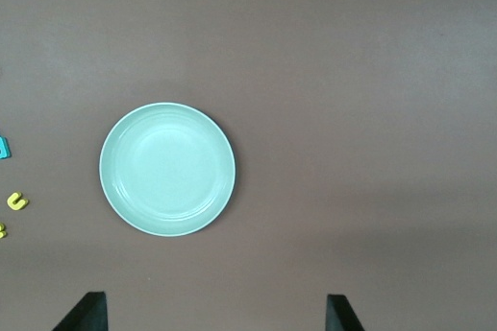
What is the projected distance from the fingertips to the mint-green plate at (166,161) along the approach direction?

0.404 meters.

How much up or down, in gripper terms, separates the jaws' aim from the mint-green plate at (166,161)?

0.022 meters up.

Does aligning the hand with the mint-green plate at (166,161) involve moving right?

No.

